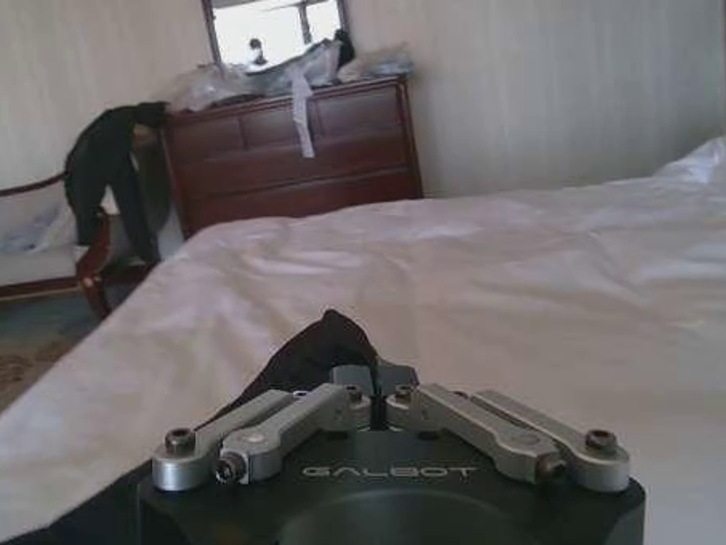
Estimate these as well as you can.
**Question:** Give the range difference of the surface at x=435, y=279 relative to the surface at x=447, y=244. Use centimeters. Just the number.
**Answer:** -16.4

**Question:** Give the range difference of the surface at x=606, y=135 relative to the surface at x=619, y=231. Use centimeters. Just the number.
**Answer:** 220.1

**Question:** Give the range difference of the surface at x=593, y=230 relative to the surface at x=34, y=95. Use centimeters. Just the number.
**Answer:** -223.1

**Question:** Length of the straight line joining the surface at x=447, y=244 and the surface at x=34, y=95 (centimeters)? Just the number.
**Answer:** 306.0

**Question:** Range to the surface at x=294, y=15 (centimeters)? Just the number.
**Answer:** 305.7

